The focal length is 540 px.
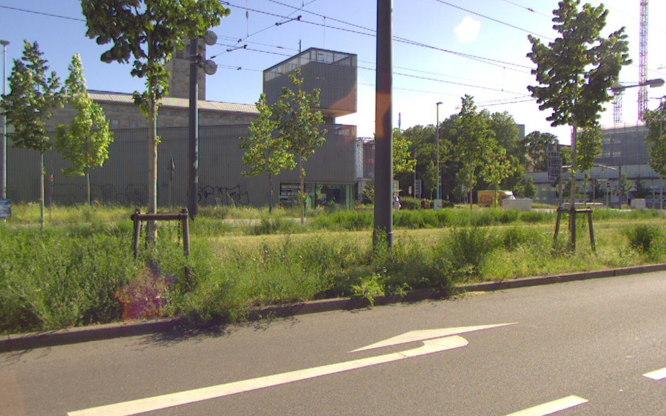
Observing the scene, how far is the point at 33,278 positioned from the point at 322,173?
133 ft

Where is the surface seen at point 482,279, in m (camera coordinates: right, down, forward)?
(2.22, 1.04, 8.43)

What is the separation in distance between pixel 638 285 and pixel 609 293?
3.47 feet

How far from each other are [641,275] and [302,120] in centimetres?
1365

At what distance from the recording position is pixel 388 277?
7.96 m

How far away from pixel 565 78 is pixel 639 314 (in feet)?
23.0

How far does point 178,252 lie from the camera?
21.6 ft

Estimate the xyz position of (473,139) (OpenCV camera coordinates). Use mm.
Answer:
(6814, -3259, 27091)

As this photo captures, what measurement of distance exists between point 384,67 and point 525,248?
508 cm

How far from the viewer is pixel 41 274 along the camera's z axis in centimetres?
537

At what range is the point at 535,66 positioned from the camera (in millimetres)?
12290

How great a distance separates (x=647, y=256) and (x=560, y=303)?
576 centimetres

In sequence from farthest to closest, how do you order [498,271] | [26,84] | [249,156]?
[249,156] → [26,84] → [498,271]

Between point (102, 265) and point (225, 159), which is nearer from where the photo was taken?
point (102, 265)

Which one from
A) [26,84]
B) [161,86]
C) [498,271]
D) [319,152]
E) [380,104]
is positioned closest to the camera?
[161,86]

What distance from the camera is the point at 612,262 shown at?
1098cm

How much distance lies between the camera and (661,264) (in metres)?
11.6

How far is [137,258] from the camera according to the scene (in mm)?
6098

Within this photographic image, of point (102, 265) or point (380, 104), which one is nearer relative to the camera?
point (102, 265)

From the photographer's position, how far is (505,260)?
10.5 m

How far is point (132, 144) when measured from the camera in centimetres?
3683

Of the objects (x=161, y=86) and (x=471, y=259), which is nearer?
(x=161, y=86)

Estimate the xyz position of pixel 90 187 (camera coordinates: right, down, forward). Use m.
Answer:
(-16.69, -1.36, 35.37)
